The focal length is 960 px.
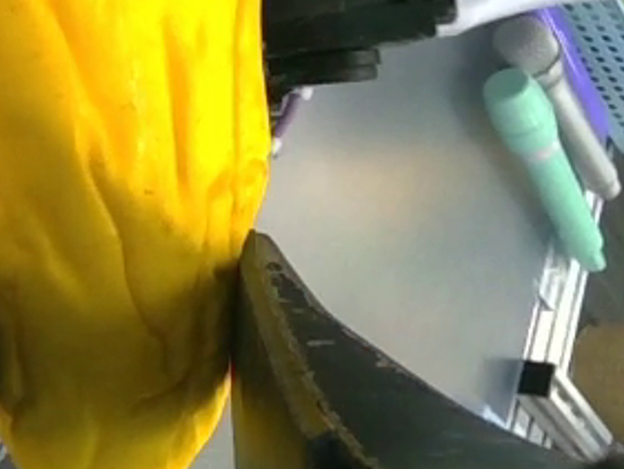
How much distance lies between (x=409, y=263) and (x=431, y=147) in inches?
3.43

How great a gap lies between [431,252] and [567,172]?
16.3 centimetres

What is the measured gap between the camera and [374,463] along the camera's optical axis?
0.220ft

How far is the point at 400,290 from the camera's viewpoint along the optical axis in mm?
677

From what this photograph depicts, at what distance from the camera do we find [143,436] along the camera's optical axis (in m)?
0.130

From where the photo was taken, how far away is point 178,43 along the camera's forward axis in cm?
11.0

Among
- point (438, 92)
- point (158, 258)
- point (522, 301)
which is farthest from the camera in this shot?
point (522, 301)

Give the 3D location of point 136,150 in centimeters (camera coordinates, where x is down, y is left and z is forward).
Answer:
(-1.0, 2.1, 11.1)

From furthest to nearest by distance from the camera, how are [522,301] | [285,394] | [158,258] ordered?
[522,301] → [158,258] → [285,394]

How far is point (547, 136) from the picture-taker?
0.768 m

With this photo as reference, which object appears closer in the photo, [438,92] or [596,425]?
[438,92]

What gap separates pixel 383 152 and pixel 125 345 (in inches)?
21.58

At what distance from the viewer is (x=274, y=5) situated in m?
0.399

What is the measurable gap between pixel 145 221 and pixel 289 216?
0.464 m

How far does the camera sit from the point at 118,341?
4.78 inches

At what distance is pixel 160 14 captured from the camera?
0.108 m

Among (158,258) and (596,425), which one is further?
(596,425)

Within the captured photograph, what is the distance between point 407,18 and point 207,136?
0.962 ft

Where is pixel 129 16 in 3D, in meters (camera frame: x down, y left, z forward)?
(-0.025, 0.021, 0.106)

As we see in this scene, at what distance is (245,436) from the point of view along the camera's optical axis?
11.7cm

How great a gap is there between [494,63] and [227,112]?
702mm

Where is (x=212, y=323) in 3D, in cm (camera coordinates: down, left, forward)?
(1.1, 1.3, 12.7)
